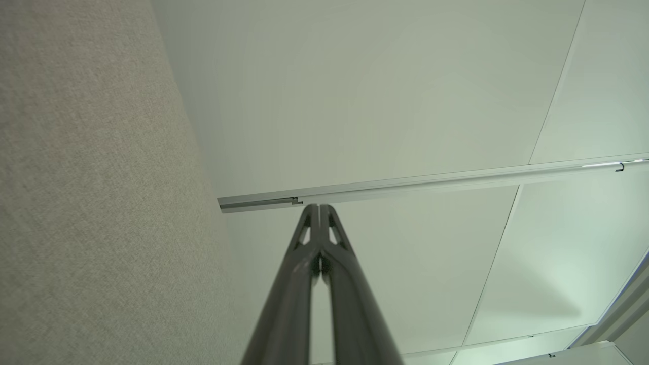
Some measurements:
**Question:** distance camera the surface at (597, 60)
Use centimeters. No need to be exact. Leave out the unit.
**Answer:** 49

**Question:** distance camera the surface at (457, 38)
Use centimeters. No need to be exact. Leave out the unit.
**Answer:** 48

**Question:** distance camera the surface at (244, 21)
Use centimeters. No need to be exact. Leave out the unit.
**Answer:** 46

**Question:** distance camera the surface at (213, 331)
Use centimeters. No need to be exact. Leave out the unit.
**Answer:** 31

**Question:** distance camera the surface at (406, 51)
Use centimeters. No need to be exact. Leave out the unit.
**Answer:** 49

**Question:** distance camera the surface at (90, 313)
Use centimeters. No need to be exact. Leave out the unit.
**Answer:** 15

